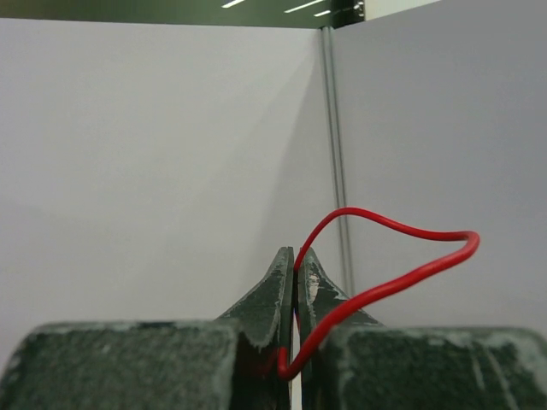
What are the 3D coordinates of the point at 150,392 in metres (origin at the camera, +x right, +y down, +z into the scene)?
(-0.010, 0.015, 0.031)

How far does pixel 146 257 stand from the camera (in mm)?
774

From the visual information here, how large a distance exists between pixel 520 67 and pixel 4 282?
1.025 m

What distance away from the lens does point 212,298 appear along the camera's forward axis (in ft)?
2.912

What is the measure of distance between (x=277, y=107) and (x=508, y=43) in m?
0.533

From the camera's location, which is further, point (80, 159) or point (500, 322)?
point (500, 322)

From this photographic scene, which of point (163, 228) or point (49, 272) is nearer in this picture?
point (49, 272)

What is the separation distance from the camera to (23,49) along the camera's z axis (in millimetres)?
622

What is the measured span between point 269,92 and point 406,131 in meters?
0.364

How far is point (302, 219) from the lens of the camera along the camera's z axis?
1.052 meters

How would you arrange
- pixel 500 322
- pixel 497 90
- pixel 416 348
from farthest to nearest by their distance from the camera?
pixel 500 322 > pixel 497 90 > pixel 416 348

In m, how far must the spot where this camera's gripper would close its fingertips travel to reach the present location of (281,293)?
0.054

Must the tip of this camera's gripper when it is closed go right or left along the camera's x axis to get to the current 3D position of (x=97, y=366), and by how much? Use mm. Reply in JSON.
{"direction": "left", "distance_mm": 25}

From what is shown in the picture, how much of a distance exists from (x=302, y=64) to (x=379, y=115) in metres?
0.250

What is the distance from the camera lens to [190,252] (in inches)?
32.95

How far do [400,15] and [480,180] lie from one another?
43.9 centimetres

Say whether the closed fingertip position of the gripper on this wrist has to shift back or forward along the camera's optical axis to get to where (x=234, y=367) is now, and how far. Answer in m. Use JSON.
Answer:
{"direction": "back", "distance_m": 0.114}

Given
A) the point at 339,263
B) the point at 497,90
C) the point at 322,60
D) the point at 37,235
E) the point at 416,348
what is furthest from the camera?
the point at 339,263

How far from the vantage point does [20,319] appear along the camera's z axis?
64.8cm

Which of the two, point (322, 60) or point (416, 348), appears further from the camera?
point (322, 60)

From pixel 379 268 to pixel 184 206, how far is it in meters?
0.637

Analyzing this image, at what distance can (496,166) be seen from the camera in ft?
2.592

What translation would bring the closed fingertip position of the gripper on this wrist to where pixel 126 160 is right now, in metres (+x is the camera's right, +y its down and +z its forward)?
(-0.292, -0.105, 0.583)

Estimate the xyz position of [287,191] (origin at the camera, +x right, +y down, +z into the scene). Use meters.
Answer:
(0.040, -0.036, 1.006)

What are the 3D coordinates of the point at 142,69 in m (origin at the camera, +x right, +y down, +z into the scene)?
(-0.254, -0.263, 0.737)

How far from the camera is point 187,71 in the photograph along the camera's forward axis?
2.610ft

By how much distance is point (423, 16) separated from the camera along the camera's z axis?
2.708ft
